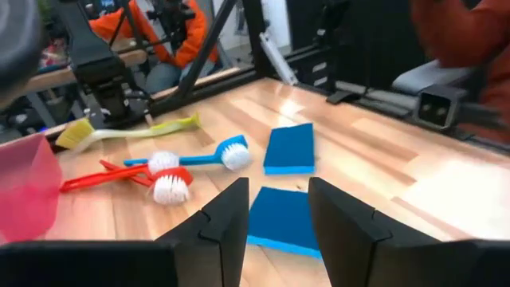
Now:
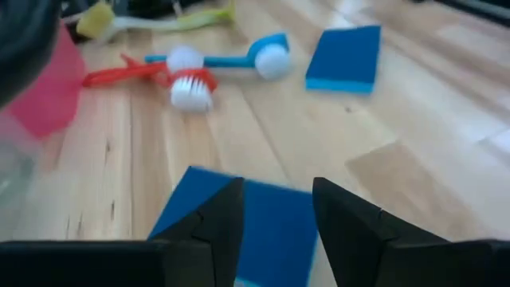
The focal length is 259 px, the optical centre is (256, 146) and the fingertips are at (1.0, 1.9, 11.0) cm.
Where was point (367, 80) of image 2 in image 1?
[309, 163]
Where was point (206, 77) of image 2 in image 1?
[183, 174]
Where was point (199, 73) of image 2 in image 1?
[178, 172]
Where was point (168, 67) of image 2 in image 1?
[149, 169]
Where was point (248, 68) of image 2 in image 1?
[216, 163]
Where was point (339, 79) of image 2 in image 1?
[288, 165]
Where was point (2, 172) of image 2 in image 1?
out of view
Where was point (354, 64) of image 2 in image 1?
[297, 152]
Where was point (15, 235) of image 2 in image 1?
out of view
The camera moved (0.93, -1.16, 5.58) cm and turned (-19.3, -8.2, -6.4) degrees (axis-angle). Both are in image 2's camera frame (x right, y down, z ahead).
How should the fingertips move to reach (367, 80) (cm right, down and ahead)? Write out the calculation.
Same point in image 1: (309, 163)
Lens distortion: small
Without the rotation = (309, 163) rotated by (19.3, 8.2, 6.4) degrees = (354, 81)
Parallax in x = 354 − 367 = -13 px
Pixels from centre = 354 − 256 = 98 px
Depth = (focal length × move right − pixels from centre × move ahead) / parallax = (259 × 0.93 − 98 × 5.58) / (-13) = (240.87 − 546.84) / (-13) = -305.97 / (-13) = 23.5 cm
Right of the camera = (x − centre x) × depth / focal length = (367 − 256) × 23.5 / 259 = 10.1 cm
Down from the camera = (y − centre y) × depth / focal length = (80 − 146) × 23.5 / 259 = -6.0 cm
From the fingertips = (right, down, depth) − fingertips = (10.1, -6.0, 23.5) − (1.0, 1.9, 11.0) = (9.1, -7.9, 12.5) cm
Would the fingertips close on that exact spot? no
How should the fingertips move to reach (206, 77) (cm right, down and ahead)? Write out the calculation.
Same point in image 1: (183, 174)
Lens distortion: small
Without the rotation = (183, 174) rotated by (19.3, 8.2, 6.4) degrees = (223, 80)
Parallax in x = 223 − 206 = 17 px
Pixels from centre = 223 − 256 = -33 px
Depth = (focal length × move right − pixels from centre × move ahead) / parallax = (259 × 0.93 − (-33) × 5.58) / 17 = (240.87 − (-184.14)) / 17 = 425.01 / 17 = 25.0 cm
Right of the camera = (x − centre x) × depth / focal length = (206 − 256) × 25.0 / 259 = -4.8 cm
Down from the camera = (y − centre y) × depth / focal length = (77 − 146) × 25.0 / 259 = -6.7 cm
From the fingertips = (right, down, depth) − fingertips = (-4.8, -6.7, 25.0) − (1.0, 1.9, 11.0) = (-5.8, -8.6, 14.0) cm
Would the fingertips close on that exact spot? no
